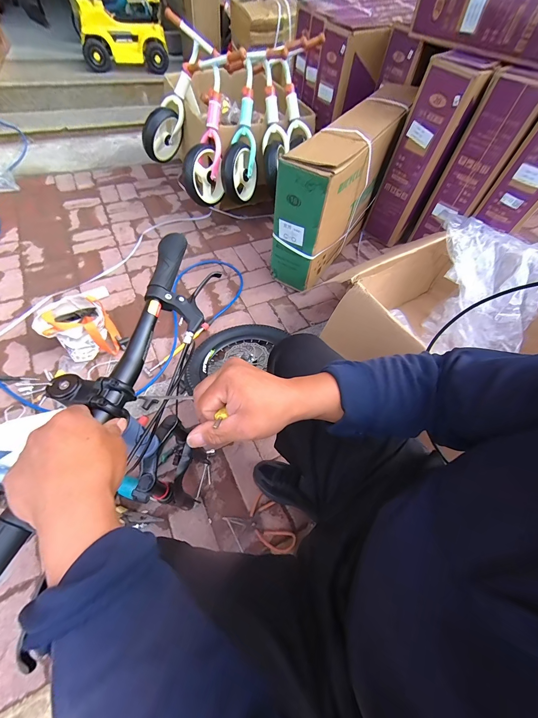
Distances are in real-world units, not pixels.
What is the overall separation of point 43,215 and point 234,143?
1.069m

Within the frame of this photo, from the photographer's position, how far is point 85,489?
233 millimetres

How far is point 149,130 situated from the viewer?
1434 mm

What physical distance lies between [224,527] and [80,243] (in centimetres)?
141.6

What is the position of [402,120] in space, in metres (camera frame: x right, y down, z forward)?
(0.541, -0.966, 1.151)

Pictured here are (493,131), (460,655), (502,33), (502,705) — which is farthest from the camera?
(493,131)

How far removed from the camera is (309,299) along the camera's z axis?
1.241 m

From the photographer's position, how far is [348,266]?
137.3cm

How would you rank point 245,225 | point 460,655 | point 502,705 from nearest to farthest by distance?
point 502,705 → point 460,655 → point 245,225

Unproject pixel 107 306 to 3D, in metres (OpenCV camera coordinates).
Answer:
(-0.674, -0.219, 1.186)

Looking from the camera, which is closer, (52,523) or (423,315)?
(52,523)

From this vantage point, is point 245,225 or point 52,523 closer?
point 52,523

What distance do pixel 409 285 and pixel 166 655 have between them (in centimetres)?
129.9

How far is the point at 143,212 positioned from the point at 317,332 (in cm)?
117.8

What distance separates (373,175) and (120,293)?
4.243ft

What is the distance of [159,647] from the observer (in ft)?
0.619

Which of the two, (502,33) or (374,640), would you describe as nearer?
(374,640)

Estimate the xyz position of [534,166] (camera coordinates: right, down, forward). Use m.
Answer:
(0.927, -0.672, 0.992)

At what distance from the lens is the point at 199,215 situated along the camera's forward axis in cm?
158.1

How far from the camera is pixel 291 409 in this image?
0.311 metres

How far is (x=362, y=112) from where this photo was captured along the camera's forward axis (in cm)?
123.4

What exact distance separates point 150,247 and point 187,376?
0.833 meters

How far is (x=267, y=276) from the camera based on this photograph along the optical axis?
131.3 centimetres
